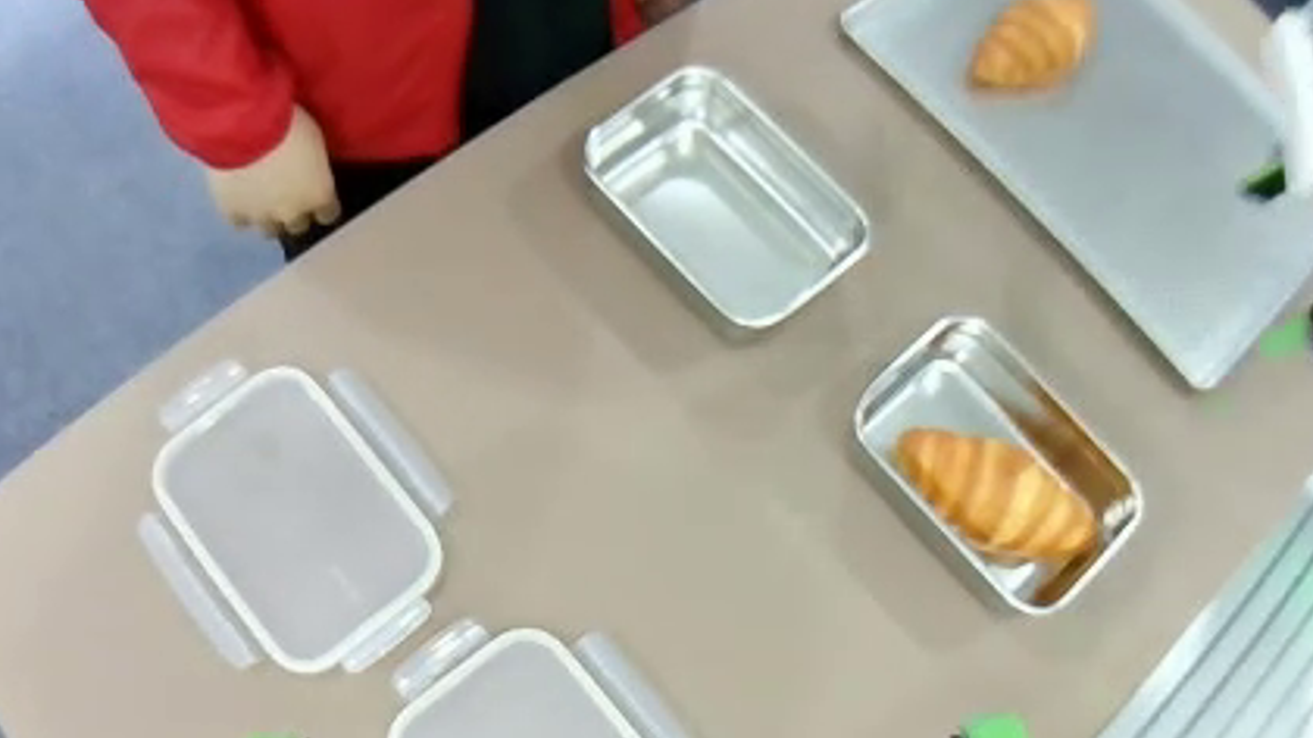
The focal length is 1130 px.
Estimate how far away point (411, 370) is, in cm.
74.2
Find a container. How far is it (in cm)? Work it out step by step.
Pixel: (714, 192)
Edges: (630, 108), (818, 296)
Apparent span = √((818 − 630)² + (296 − 108)²) = 266 px
Real span ≈ 18.6 cm
Distance = focal length × real span ÷ apparent span = 1130 × 18.6 ÷ 266 = 79.0 cm
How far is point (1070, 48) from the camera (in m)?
0.834
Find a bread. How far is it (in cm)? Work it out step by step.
Pixel: (1014, 511)
Edges: (918, 428), (1070, 559)
Apparent span = √((1070 − 918)² + (559 − 428)²) = 201 px
Real span ≈ 13.4 cm
Distance = focal length × real span ÷ apparent span = 1130 × 13.4 ÷ 201 = 75.3 cm
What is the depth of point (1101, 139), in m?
0.849
